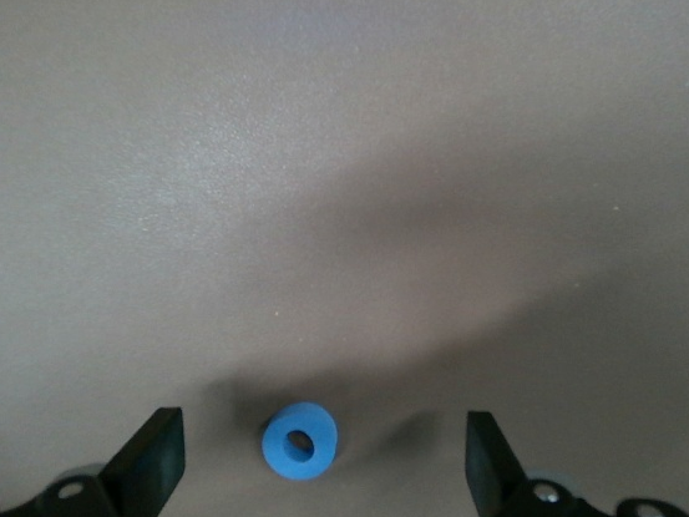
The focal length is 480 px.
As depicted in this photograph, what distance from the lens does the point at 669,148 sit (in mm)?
150

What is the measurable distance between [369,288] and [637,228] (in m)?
0.09

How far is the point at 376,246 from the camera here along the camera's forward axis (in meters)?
0.16

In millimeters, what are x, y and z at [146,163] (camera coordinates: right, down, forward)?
(-67, -32, 163)

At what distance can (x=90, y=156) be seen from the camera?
0.16m

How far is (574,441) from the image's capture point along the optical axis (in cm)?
16.6

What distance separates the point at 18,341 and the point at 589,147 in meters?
0.21

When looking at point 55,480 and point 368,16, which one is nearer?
point 368,16

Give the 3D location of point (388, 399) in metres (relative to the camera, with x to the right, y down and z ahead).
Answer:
(0.015, 0.049, 0.169)

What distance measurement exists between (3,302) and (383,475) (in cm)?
14.8

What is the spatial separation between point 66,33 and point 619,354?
214 millimetres

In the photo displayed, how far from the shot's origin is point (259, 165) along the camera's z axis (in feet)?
0.53

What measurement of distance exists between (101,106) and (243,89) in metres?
0.05

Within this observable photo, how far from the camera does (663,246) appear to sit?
0.15m

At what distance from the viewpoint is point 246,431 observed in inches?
6.87

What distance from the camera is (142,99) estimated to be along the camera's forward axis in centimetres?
16.0

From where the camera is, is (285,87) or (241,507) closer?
(285,87)

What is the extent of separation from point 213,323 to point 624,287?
0.14 meters

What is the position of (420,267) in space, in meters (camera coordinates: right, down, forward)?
(0.026, 0.003, 0.161)

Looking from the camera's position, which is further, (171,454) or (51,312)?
(51,312)

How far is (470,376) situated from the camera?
0.17 meters
